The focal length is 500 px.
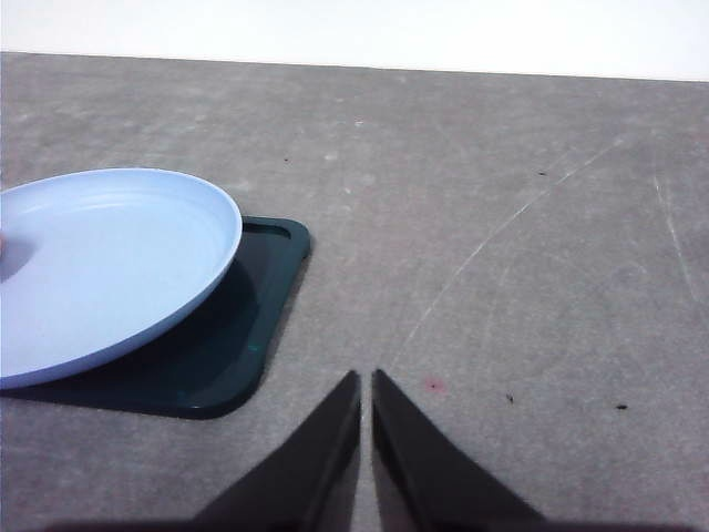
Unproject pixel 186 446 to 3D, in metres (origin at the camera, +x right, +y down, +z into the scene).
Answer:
(-0.079, 0.080, 0.223)

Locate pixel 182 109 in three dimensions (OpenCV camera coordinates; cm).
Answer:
(-19.7, -16.9, 54.5)

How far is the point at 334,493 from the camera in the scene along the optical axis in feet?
0.241

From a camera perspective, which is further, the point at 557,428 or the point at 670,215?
the point at 670,215

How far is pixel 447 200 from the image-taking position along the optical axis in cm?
40.0

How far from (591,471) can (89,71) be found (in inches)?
27.81

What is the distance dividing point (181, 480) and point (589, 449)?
7.01 inches

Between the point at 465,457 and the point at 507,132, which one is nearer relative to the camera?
the point at 465,457

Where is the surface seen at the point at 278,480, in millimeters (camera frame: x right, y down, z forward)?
(-13, 32, 74)

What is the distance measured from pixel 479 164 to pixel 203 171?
0.797 ft

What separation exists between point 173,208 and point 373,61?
1.400ft

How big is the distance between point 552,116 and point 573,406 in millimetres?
392

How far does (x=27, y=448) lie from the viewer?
0.220m

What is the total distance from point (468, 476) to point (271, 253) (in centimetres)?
26.9

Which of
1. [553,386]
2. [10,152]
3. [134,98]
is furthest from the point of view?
[134,98]

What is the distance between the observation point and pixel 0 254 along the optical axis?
0.316 metres

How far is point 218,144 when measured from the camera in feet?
1.558

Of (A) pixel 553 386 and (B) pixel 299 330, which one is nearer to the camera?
(A) pixel 553 386

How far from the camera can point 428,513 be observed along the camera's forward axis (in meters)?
0.066

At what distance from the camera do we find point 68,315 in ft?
0.912

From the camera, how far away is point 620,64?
0.647 m

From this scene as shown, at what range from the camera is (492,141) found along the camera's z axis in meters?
0.493

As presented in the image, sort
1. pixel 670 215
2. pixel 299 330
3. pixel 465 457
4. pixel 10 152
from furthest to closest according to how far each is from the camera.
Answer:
pixel 10 152
pixel 670 215
pixel 299 330
pixel 465 457
